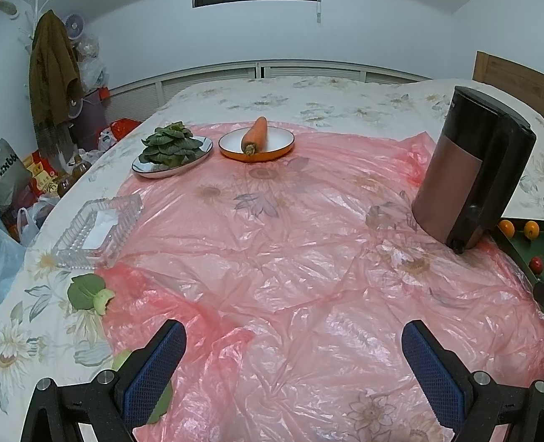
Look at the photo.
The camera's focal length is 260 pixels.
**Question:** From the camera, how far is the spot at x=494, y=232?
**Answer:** around 325 millimeters

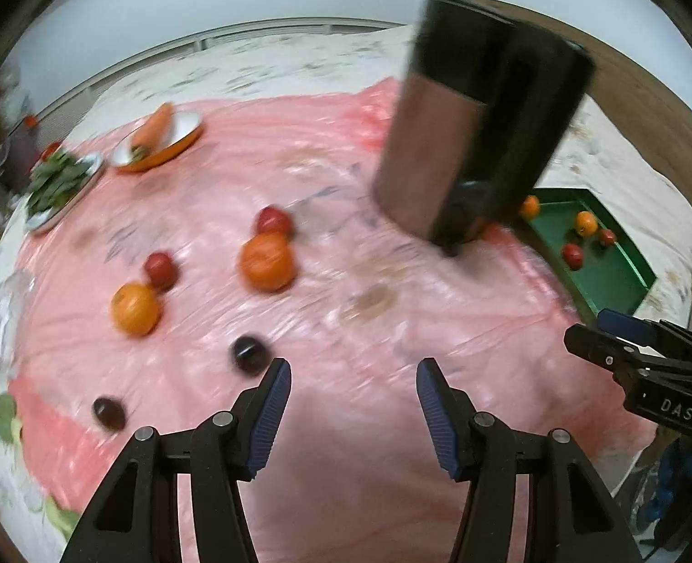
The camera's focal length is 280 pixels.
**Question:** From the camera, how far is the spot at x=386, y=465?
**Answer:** around 142 millimeters

